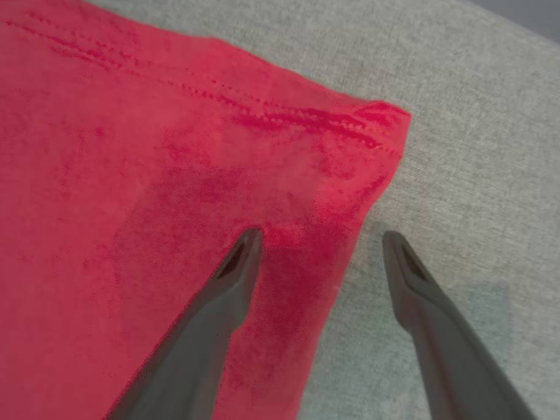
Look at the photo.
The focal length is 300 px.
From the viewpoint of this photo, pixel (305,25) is 13.0 centimetres away.
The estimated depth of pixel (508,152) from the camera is 13.0 centimetres.
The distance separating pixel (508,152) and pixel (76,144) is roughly 18.3 centimetres.
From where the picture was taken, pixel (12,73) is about 11.9 centimetres away.
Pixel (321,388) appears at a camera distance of 13.3 centimetres.
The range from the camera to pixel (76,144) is 12.0 centimetres.
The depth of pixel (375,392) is 13.3 centimetres.
